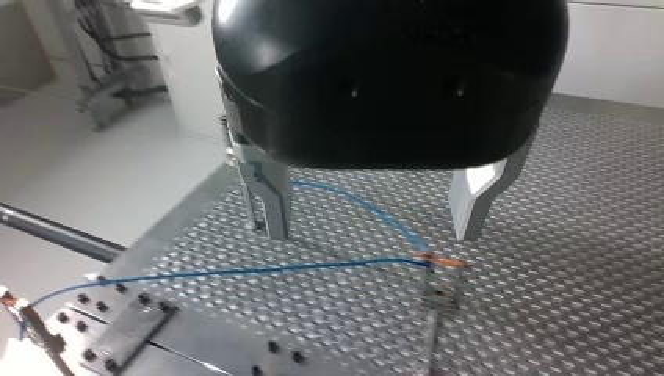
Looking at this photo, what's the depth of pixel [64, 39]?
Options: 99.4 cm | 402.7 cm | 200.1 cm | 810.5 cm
200.1 cm

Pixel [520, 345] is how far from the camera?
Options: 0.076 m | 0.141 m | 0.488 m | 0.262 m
0.488 m

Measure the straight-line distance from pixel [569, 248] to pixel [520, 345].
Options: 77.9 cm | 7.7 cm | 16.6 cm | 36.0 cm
16.6 cm

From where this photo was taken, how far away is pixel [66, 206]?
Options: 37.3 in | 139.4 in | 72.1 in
72.1 in

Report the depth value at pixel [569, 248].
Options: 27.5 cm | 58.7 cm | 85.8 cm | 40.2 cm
58.7 cm

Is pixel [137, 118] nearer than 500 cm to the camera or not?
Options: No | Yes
Yes

